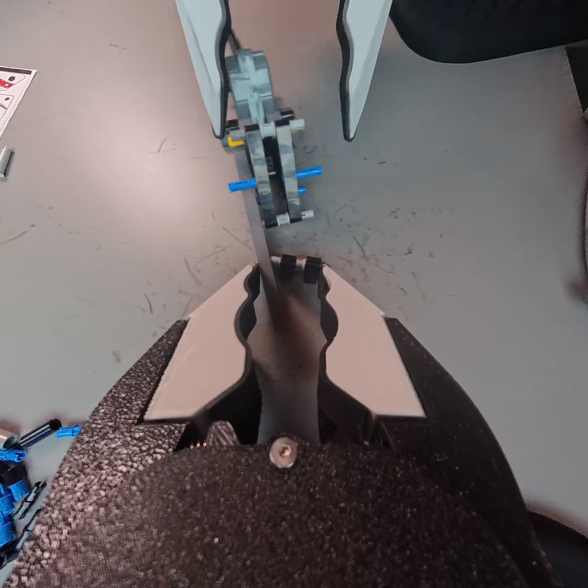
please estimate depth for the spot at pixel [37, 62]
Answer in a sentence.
Along the camera's viewing axis, the spot at pixel [37, 62] is 8.4 inches out.

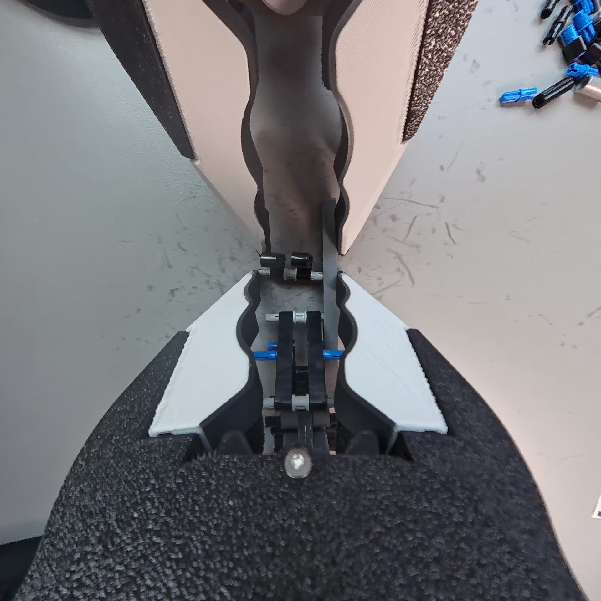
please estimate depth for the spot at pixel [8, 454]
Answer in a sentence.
Along the camera's viewing axis, the spot at pixel [8, 454] is 6.8 inches out.

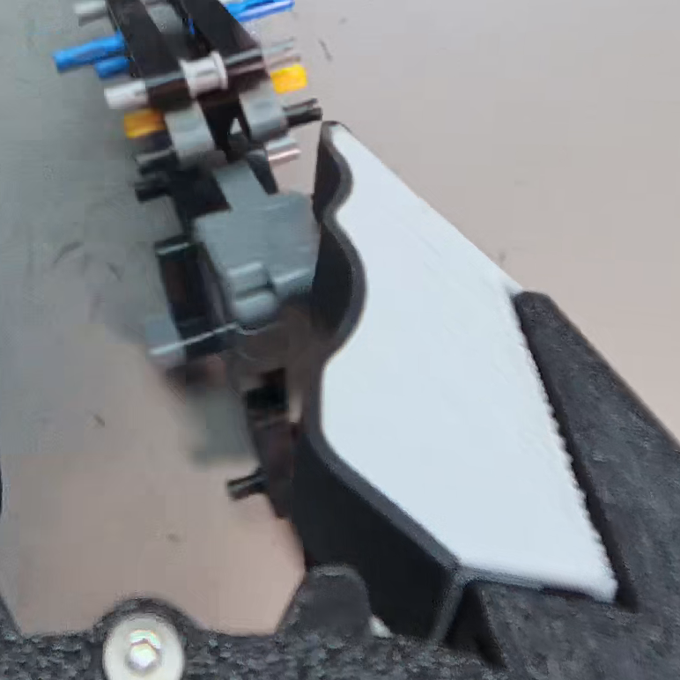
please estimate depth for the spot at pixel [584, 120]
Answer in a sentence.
Along the camera's viewing axis, the spot at pixel [584, 120] is 8.4 inches out.

